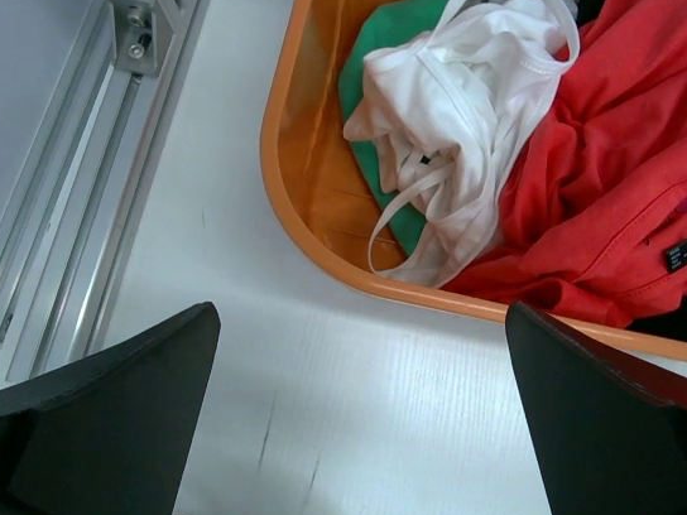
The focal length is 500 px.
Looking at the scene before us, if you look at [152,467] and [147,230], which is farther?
[147,230]

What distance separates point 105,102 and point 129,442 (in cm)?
35.7

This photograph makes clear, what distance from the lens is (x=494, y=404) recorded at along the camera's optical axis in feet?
1.236

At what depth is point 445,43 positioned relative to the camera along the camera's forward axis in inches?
11.02

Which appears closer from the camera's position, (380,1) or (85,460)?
(85,460)

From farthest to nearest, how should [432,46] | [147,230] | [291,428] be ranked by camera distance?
[147,230] > [291,428] > [432,46]

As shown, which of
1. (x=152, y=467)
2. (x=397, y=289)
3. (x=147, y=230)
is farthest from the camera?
(x=147, y=230)

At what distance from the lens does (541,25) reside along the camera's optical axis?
0.874 feet

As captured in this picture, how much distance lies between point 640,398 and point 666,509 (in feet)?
0.052

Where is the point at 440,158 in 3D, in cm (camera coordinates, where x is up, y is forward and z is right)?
(6.5, 32.3, 6.4)

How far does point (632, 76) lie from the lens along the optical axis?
0.843 ft

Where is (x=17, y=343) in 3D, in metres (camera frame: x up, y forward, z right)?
(-0.062, 0.364, -0.234)

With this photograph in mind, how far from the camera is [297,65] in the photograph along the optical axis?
0.253m

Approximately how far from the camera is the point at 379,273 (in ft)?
1.158

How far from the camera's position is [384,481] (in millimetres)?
365

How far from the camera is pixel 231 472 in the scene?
14.38 inches

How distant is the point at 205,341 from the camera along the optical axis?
0.141m

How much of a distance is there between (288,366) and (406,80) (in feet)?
0.733

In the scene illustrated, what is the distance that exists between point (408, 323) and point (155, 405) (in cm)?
29.5

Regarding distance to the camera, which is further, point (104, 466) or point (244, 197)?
point (244, 197)

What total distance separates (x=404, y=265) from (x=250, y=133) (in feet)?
0.578

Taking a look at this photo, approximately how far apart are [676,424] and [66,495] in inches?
3.59

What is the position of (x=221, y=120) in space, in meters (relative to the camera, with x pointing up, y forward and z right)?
(0.115, 0.421, -0.102)
